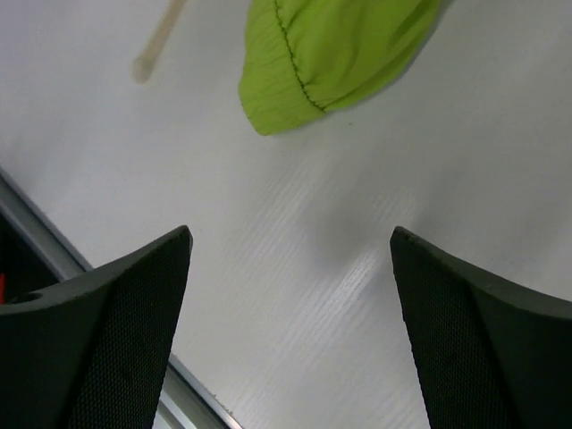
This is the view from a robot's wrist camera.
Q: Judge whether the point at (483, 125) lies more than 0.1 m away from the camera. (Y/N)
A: Y
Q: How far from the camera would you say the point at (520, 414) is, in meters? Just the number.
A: 0.067
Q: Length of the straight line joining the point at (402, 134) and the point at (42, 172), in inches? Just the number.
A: 14.7
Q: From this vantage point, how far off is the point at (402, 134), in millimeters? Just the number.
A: 245
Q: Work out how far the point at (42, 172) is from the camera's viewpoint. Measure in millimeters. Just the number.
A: 380
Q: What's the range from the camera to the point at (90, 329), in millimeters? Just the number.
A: 79
